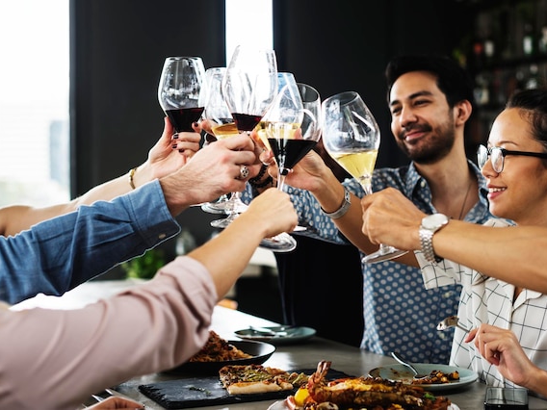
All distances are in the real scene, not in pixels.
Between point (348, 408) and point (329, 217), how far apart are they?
1175 mm

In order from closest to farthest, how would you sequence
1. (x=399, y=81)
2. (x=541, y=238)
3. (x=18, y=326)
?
(x=18, y=326), (x=541, y=238), (x=399, y=81)

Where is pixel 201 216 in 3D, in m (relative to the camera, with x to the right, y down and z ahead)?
(-0.54, 0.08, 5.99)

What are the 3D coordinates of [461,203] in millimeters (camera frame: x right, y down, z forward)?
(789, -6, 3326)

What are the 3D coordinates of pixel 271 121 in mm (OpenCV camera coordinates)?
(-5, -168, 1595)

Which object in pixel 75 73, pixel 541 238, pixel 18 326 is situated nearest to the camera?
pixel 18 326

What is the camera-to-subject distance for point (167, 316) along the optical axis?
3.73 ft

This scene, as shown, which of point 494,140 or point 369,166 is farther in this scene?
point 494,140

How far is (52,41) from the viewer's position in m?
5.79

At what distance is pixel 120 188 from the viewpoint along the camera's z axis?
231cm

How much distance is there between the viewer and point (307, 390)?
1618mm

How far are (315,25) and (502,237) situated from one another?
5152mm

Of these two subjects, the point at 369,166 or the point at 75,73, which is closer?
the point at 369,166

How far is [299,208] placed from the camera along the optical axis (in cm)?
298

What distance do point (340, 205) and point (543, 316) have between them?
65cm

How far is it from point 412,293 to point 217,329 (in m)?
0.81

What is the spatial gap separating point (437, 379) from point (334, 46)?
4991 millimetres

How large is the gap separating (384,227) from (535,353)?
715mm

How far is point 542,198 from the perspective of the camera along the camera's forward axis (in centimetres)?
228

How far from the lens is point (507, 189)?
2.27 meters

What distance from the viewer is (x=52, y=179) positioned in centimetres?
586

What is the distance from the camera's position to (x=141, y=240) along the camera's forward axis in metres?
1.77

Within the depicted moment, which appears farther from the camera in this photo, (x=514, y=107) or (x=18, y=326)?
(x=514, y=107)
